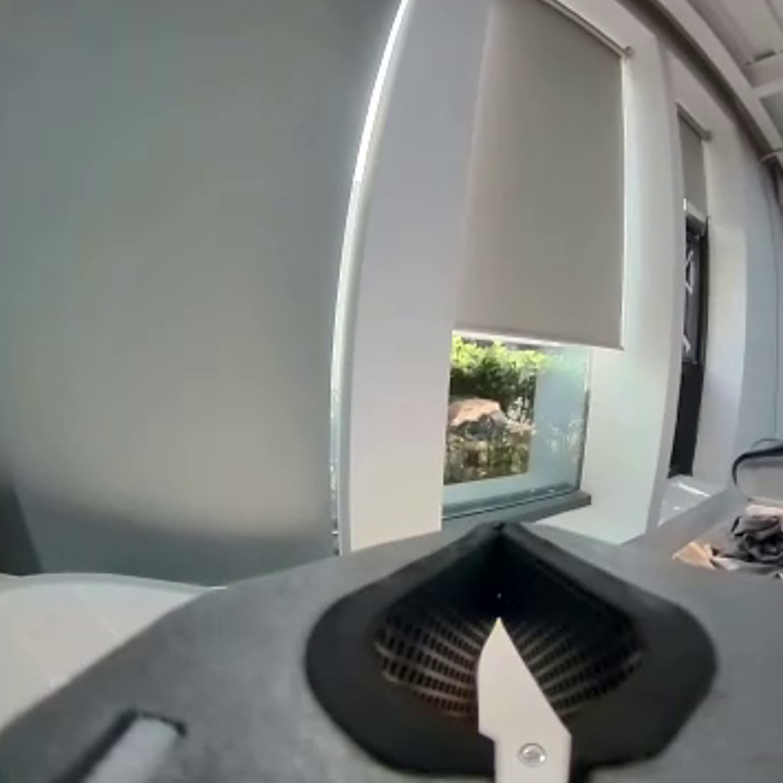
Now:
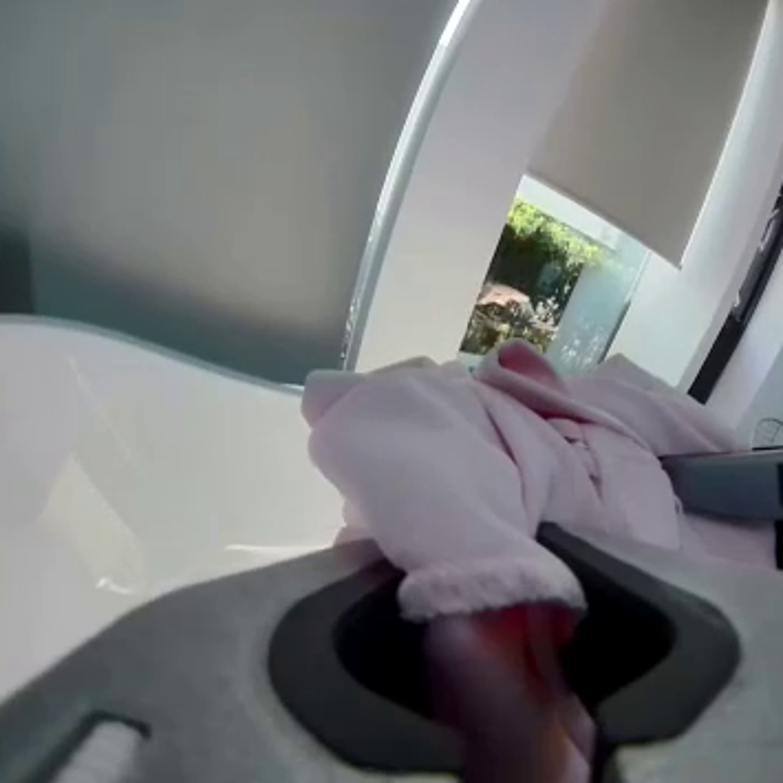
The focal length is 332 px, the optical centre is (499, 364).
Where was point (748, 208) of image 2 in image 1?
[664, 265]
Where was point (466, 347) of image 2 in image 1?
[451, 477]
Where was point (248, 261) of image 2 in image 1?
[225, 471]
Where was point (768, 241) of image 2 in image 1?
[694, 281]
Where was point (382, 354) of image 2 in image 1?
[371, 532]
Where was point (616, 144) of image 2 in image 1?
[529, 263]
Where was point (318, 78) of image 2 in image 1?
[246, 291]
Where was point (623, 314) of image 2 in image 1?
[587, 399]
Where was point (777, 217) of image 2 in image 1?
[693, 258]
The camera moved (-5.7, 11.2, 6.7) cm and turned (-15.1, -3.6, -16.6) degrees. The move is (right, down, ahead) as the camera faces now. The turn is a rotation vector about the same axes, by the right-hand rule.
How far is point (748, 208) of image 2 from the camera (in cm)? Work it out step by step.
In image 1: (664, 265)
Lens distortion: too large to triangulate
Estimated depth ≈ 91.6 cm
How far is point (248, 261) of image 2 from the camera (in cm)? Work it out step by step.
In image 1: (225, 471)
Lens distortion: too large to triangulate
Estimated depth ≈ 57.6 cm
